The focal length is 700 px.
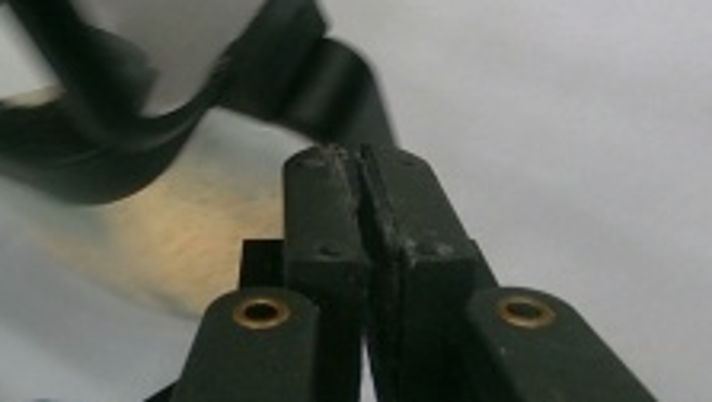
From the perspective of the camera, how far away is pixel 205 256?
7.12 inches

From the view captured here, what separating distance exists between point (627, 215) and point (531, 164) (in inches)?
1.02

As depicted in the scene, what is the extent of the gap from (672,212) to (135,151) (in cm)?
12.8

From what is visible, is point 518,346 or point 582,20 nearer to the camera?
point 518,346

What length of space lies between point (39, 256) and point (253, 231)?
2.47 inches

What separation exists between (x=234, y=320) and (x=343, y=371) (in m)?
0.016

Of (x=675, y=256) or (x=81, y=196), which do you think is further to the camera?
(x=675, y=256)

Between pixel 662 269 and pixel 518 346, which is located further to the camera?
pixel 662 269

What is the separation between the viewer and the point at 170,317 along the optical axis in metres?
0.176

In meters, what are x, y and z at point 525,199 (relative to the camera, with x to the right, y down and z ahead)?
(0.042, -0.001, 0.180)

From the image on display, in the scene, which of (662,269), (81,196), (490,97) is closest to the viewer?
(81,196)

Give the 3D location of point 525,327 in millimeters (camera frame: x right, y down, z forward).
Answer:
(16, 12, 70)

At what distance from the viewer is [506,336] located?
0.068m

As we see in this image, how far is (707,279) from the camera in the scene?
6.49 inches

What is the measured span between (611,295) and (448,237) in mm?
99

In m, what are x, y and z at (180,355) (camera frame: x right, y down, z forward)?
(-0.044, 0.038, 0.171)

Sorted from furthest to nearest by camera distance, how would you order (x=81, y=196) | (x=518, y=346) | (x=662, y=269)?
(x=662, y=269) → (x=81, y=196) → (x=518, y=346)

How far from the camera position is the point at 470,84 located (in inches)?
7.84

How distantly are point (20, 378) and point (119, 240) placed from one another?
0.140 ft

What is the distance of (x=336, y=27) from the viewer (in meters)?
0.216

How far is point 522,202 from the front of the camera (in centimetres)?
17.9

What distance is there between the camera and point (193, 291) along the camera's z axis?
17.7cm

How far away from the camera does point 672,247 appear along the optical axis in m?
0.170
